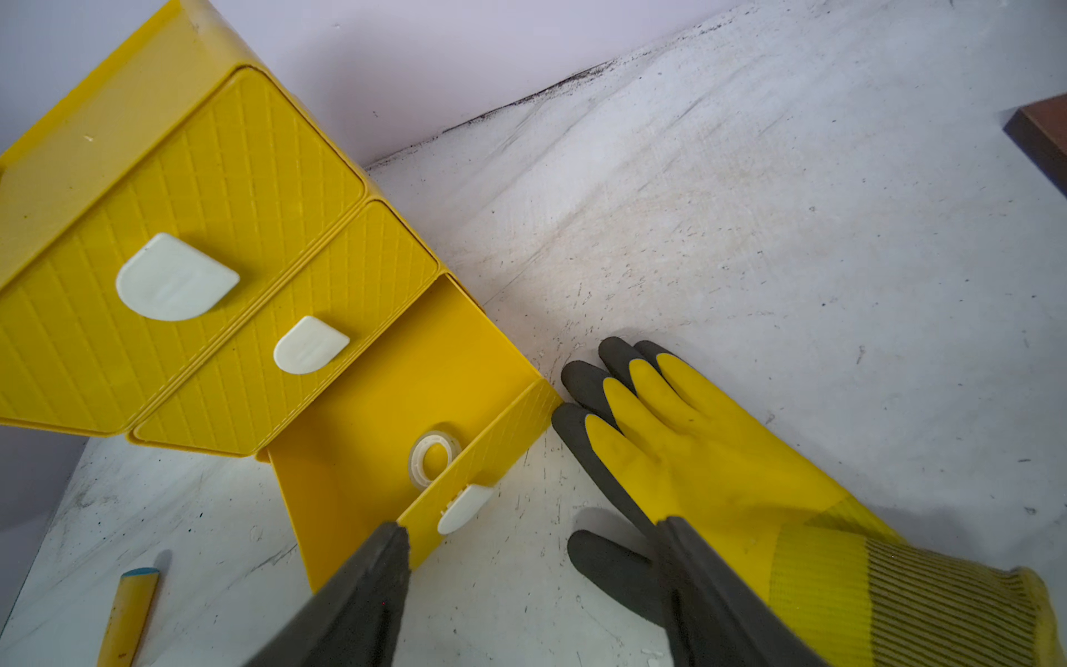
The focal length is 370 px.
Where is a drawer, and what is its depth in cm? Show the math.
Location: (368, 274)
Edges: (189, 447), (410, 233)
Apparent span = √((410 - 189)² + (447 - 233)²) = 308 px
Real span ≈ 18.4 cm
Distance from the camera = focal length · real span / apparent span = 370 · 18.4 / 308 = 22.1 cm
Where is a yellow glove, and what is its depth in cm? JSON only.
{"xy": [694, 462], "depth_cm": 21.3}
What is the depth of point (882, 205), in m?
0.26
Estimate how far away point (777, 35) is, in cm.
35.2
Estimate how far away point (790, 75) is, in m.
0.33
